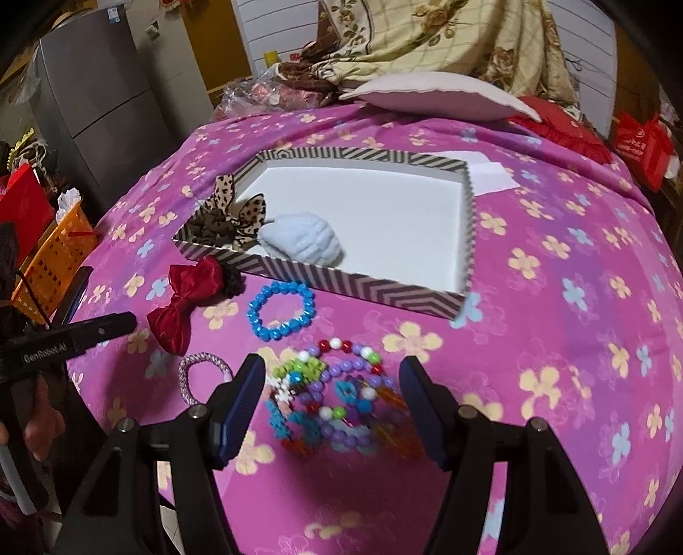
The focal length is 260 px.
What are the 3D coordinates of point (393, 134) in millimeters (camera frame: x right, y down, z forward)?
(125, -308, 435)

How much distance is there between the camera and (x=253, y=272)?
26.0 centimetres

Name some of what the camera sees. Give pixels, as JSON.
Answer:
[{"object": "pink floral bedspread", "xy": [555, 299]}]

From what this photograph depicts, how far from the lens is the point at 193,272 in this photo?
9.78 inches

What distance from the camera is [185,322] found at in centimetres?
24.3

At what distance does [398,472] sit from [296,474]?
0.07m

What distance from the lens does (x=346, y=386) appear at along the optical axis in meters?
0.17

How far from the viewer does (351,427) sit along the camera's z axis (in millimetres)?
161

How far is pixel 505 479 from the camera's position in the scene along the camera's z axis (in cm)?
11.7

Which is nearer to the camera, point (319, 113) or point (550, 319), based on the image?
point (550, 319)

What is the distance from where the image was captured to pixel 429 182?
0.32m

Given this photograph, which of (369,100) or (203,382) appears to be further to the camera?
(369,100)

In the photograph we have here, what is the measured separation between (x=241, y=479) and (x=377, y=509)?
0.328 ft

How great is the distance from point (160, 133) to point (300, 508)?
5.530 feet

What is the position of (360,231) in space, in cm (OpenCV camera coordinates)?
(3.3, -6.6, 27.7)

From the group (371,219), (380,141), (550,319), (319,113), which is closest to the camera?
(550,319)

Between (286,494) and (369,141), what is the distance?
1.671 ft

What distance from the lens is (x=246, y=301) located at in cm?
24.9
